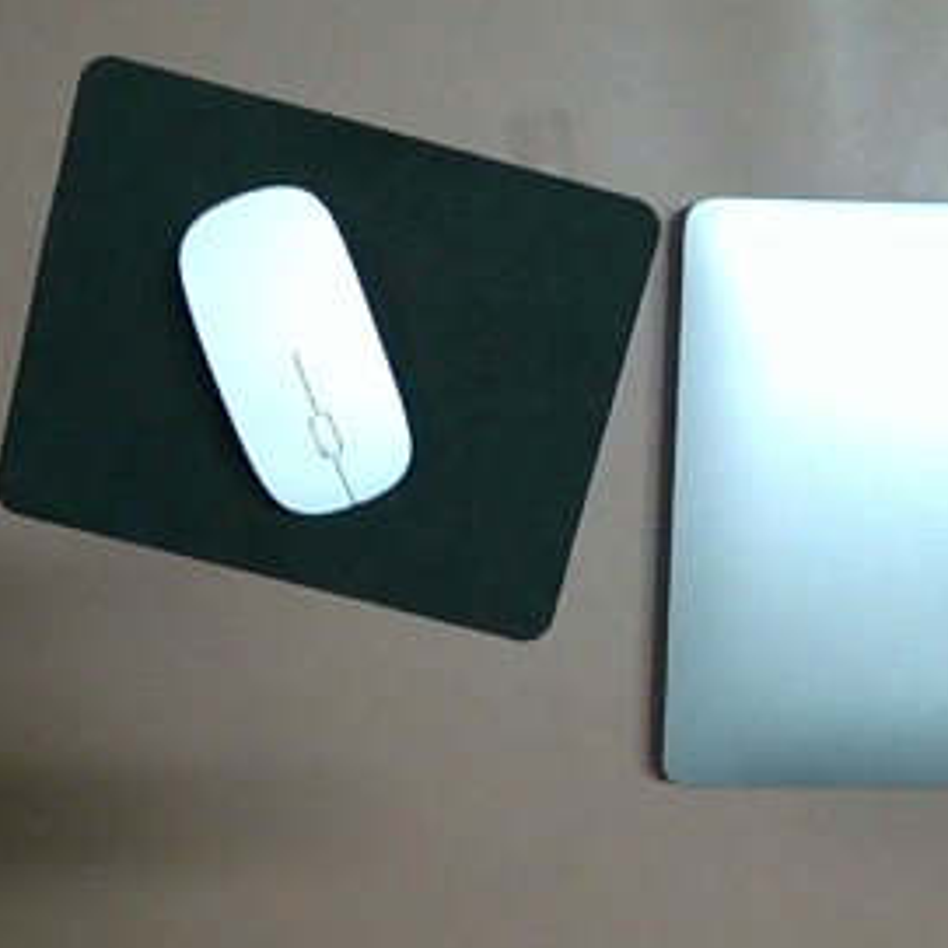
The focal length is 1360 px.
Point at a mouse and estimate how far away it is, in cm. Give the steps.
Position in the image: (271, 278)
Opposite edges: (238, 194), (352, 510)
Apparent span = √((352 - 238)² + (510 - 194)²) = 336 px
Real span ≈ 11.3 cm
Distance = focal length · real span / apparent span = 1360 · 11.3 / 336 = 45.7 cm
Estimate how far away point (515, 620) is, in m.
0.498
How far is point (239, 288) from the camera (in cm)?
45.6
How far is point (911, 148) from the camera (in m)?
0.472
